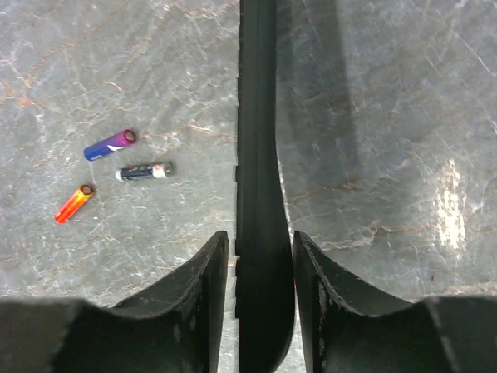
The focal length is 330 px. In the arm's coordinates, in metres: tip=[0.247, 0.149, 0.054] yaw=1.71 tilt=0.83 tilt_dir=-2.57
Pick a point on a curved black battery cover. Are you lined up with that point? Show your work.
Curved black battery cover: at (264, 310)
Spot straight below the gripper: (259, 240)
Gap right in the image ≈ 0.011 m
Gap up in the image ≈ -0.023 m
Image right, in the arm's axes = (cos(yaw), sin(yaw)) = (cos(1.71), sin(1.71)) = (-0.139, 0.990)
Image up, in the arm's axes = (-sin(yaw), cos(yaw)) = (-0.990, -0.139)
Move = gap right × image right + gap up × image up = 0.011 × (-0.139, 0.990) + (-0.023) × (-0.990, -0.139) = (0.021, 0.014) m
Target = tip + move = (0.247, 0.149) + (0.021, 0.014) = (0.268, 0.163) m
Distance to move = √(0.021² + 0.014²) = 0.025 m
Lined up (within 0.02 m)? 0.025 ≥ 0.02, so no
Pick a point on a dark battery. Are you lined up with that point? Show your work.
Dark battery: at (150, 171)
Spot straight below the gripper: (259, 240)
Gap right in the image ≈ -0.092 m
Gap up in the image ≈ 0.028 m
Image right, in the arm's axes = (cos(yaw), sin(yaw)) = (cos(1.71), sin(1.71)) = (-0.139, 0.990)
Image up, in the arm's axes = (-sin(yaw), cos(yaw)) = (-0.990, -0.139)
Move = gap right × image right + gap up × image up = -0.092 × (-0.139, 0.990) + 0.028 × (-0.990, -0.139) = (-0.015, -0.095) m
Target = tip + move = (0.247, 0.149) + (-0.015, -0.095) = (0.232, 0.054) m
Distance to move = √((-0.015)² + (-0.095)²) = 0.096 m
Lined up (within 0.02 m)? 0.096 ≥ 0.02, so no
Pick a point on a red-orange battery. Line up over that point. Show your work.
Red-orange battery: at (84, 193)
Spot straight below the gripper: (259, 240)
Gap right in the image ≈ -0.159 m
Gap up in the image ≈ 0.010 m
Image right, in the arm's axes = (cos(yaw), sin(yaw)) = (cos(1.71), sin(1.71)) = (-0.139, 0.990)
Image up, in the arm's axes = (-sin(yaw), cos(yaw)) = (-0.990, -0.139)
Move = gap right × image right + gap up × image up = -0.159 × (-0.139, 0.990) + 0.010 × (-0.990, -0.139) = (0.012, -0.159) m
Target = tip + move = (0.247, 0.149) + (0.012, -0.159) = (0.259, -0.010) m
Distance to move = √(0.012² + (-0.159)²) = 0.159 m
Already lined up (within 0.02 m)? 0.159 ≥ 0.02, so no
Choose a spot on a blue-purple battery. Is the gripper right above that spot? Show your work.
Blue-purple battery: at (125, 137)
Spot straight below the gripper: (259, 240)
Gap right in the image ≈ -0.112 m
Gap up in the image ≈ 0.050 m
Image right, in the arm's axes = (cos(yaw), sin(yaw)) = (cos(1.71), sin(1.71)) = (-0.139, 0.990)
Image up, in the arm's axes = (-sin(yaw), cos(yaw)) = (-0.990, -0.139)
Move = gap right × image right + gap up × image up = -0.112 × (-0.139, 0.990) + 0.050 × (-0.990, -0.139) = (-0.034, -0.118) m
Target = tip + move = (0.247, 0.149) + (-0.034, -0.118) = (0.213, 0.031) m
Distance to move = √((-0.034)² + (-0.118)²) = 0.123 m
Lined up (within 0.02 m)? 0.123 ≥ 0.02, so no
